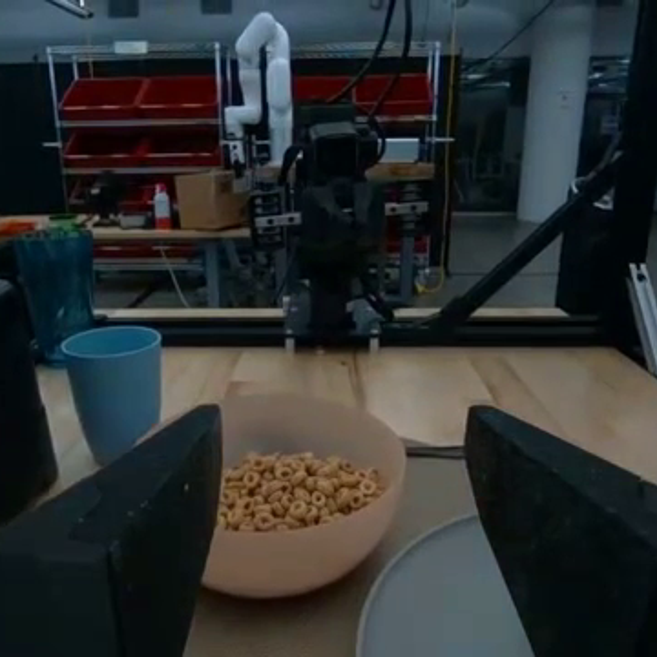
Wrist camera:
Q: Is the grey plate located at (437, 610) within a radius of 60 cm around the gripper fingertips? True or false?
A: True
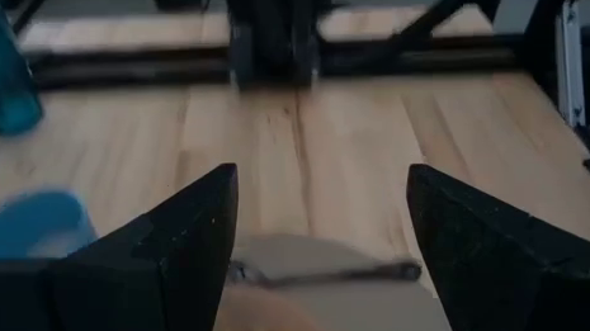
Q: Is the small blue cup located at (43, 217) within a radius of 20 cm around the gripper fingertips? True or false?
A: False
